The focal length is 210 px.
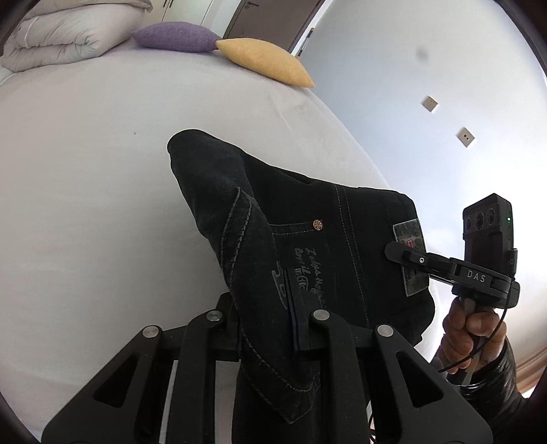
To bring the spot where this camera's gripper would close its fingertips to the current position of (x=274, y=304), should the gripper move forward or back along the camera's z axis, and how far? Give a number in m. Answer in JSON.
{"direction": "back", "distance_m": 0.045}

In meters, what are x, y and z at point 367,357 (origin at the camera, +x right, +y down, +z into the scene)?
(0.039, 0.055, 0.067)

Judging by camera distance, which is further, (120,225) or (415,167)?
(415,167)

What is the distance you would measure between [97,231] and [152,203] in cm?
8.3

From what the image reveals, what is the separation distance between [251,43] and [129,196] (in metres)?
0.79

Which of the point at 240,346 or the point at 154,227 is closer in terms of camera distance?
the point at 240,346

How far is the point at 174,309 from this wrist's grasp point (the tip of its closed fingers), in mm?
136

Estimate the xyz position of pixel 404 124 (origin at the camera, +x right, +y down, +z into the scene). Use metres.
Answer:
(1.044, -0.749, 1.292)

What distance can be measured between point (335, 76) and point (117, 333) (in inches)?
99.91

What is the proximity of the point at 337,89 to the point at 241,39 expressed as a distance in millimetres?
1619

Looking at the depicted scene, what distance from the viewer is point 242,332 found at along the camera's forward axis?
7.7 centimetres

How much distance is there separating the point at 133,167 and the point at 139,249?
0.13 metres

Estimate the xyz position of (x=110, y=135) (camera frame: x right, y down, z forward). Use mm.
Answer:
(-266, -142, 256)

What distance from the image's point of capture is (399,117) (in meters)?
1.32

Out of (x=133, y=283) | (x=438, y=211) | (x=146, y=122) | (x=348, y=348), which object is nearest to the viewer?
(x=348, y=348)

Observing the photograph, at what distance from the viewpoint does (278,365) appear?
2.74 inches

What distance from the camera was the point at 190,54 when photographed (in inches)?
23.83

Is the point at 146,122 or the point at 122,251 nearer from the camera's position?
the point at 122,251

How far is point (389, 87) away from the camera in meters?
1.34

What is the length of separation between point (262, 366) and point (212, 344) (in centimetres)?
2.1

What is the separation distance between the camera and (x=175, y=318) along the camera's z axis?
7.52 inches

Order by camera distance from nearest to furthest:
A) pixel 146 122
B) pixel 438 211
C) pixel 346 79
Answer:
pixel 146 122
pixel 438 211
pixel 346 79

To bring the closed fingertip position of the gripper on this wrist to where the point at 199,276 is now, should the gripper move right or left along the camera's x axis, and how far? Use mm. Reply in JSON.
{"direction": "left", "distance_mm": 82}

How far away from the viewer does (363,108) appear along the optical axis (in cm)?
161.1

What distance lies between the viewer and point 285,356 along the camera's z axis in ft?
0.24

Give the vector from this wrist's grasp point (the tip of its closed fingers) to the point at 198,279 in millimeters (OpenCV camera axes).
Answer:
(-83, 32, 95)

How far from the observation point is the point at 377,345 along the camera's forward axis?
0.204ft
